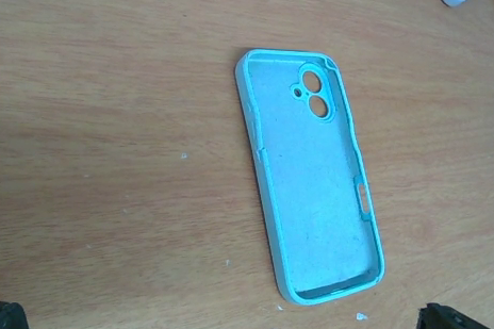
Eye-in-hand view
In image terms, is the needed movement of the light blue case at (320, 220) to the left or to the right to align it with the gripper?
left
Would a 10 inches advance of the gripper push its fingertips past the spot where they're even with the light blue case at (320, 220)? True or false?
true
